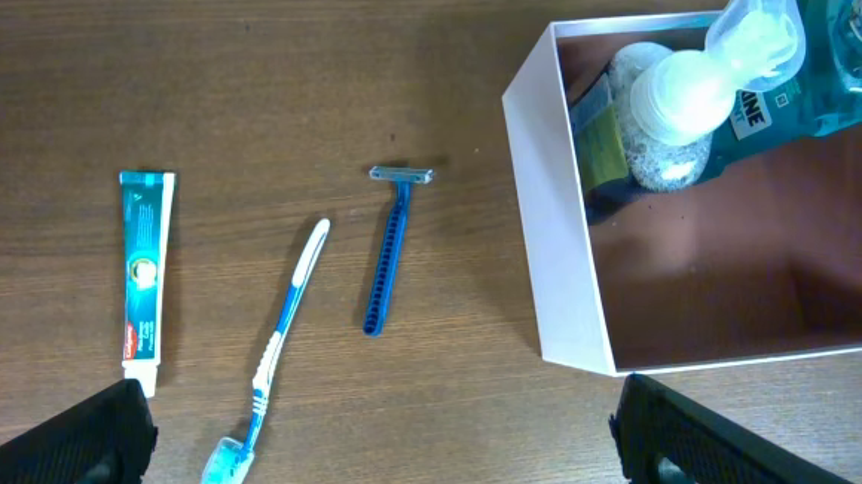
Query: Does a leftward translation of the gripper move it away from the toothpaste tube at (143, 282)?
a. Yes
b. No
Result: b.
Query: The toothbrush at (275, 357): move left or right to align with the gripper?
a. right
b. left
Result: a.
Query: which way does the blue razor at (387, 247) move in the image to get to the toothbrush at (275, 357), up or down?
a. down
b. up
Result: a.
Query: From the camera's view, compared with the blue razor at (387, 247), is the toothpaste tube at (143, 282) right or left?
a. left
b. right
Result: a.
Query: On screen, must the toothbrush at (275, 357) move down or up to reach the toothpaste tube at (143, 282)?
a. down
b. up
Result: b.
